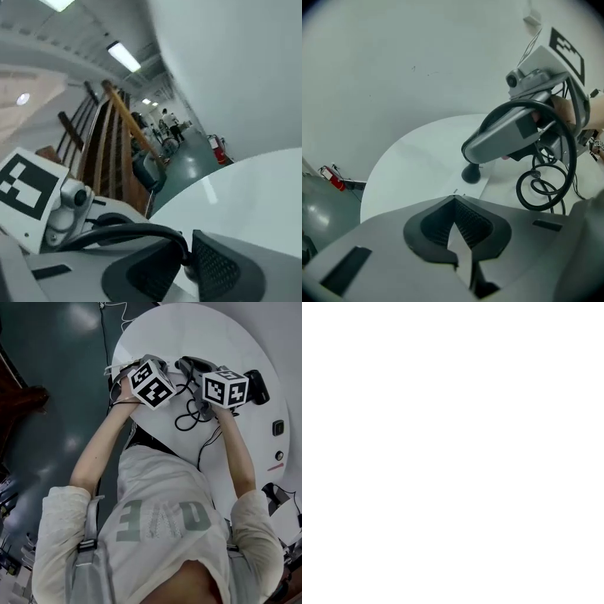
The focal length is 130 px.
For the spot at pixel (x=116, y=85) and the spot at pixel (x=112, y=90), which is farther from the camera?
That would be the spot at pixel (x=116, y=85).
For the spot at pixel (x=255, y=181) and the spot at pixel (x=282, y=176), which is farther from the camera?
That would be the spot at pixel (x=255, y=181).
For the spot at pixel (x=240, y=103) and the spot at pixel (x=264, y=77), which is farther from the camera?
That would be the spot at pixel (x=240, y=103).
Next, the distance between the spot at pixel (x=264, y=77) and the spot at pixel (x=239, y=93).
About 23 centimetres.
Say the depth of the spot at pixel (x=239, y=93).
The spot at pixel (x=239, y=93) sits about 50 centimetres away.
